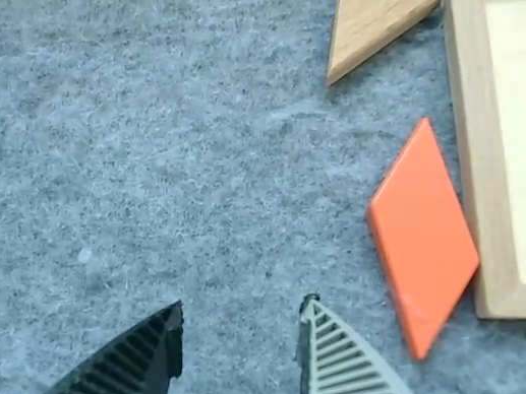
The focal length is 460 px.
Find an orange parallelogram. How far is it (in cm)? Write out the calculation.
Position in the image: (422, 239)
Edges: (378, 252), (467, 224)
Span in pixels = √((467 − 378)² + (252 − 224)²) = 93 px
Physical span ≈ 2.6 cm
Depth = focal length × physical span ÷ span in pixels = 460 × 2.6 ÷ 93 = 12.9 cm
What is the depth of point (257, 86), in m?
0.163
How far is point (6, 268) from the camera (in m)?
0.166
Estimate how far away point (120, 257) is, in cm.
15.9
